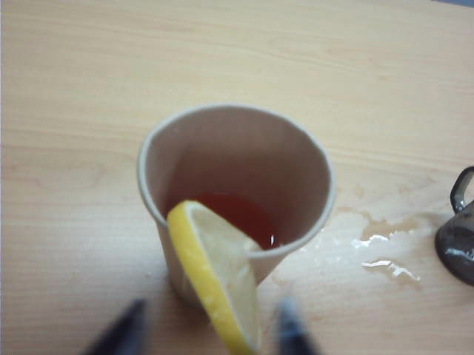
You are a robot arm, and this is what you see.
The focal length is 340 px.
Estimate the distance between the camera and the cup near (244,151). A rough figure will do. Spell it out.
One hundred sixty-six millimetres
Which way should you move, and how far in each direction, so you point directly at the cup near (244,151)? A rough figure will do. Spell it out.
Right by nine millimetres and up by ten millimetres
